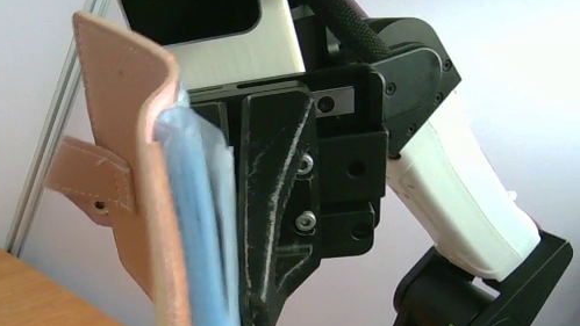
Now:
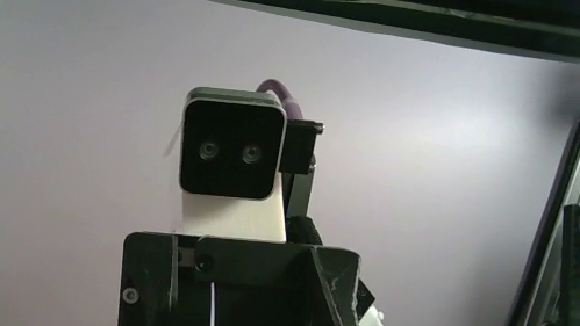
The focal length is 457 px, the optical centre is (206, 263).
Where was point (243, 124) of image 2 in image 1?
moved
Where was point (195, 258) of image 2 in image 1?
moved
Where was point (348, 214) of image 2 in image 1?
[509, 103]
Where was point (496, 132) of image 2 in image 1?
out of view
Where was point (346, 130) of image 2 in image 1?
[540, 6]
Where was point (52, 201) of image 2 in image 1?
hidden
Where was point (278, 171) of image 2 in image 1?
moved
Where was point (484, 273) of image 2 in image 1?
out of view
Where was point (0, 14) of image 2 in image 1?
out of view
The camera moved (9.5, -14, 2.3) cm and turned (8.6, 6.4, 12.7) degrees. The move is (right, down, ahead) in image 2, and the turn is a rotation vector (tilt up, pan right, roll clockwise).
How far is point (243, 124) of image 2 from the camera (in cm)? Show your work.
Match in image 1: it moved, so can't triangulate
Depth ≈ 19.3 cm
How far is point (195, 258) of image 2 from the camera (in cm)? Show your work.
Match in image 1: it moved, so can't triangulate
Depth ≈ 20.4 cm
